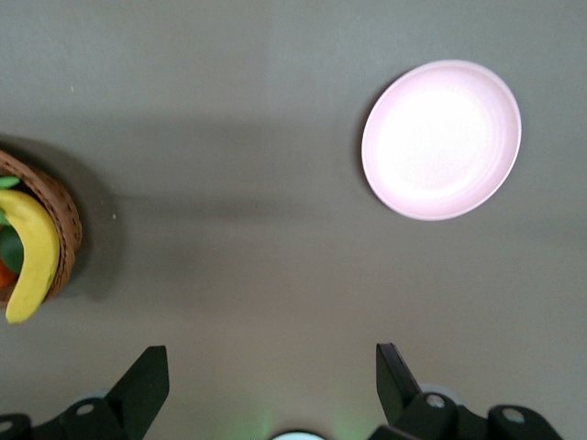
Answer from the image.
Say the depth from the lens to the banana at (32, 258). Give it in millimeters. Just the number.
440
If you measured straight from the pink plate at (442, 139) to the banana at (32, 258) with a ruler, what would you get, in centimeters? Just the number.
54.3
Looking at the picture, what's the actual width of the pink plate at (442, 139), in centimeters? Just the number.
20.2
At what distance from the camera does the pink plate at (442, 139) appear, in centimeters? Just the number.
46.0
